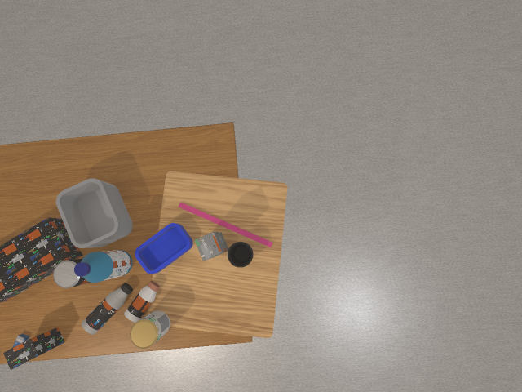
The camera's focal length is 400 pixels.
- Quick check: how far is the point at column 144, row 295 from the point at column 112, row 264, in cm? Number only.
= 13.2
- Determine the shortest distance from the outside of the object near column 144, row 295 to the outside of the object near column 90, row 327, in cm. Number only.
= 1.6
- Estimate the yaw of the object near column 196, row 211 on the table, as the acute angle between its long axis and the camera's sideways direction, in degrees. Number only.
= 24
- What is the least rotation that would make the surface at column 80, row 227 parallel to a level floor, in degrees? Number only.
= 90
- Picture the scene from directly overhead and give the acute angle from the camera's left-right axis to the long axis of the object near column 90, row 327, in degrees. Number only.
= 46
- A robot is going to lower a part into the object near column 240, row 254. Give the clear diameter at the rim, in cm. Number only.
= 6.0
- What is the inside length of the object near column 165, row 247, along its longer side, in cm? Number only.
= 12.0
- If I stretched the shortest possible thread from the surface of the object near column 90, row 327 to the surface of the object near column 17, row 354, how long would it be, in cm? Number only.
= 7.5
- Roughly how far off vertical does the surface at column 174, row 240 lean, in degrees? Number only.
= 90
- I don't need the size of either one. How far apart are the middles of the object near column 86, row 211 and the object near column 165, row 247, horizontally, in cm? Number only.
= 19.3
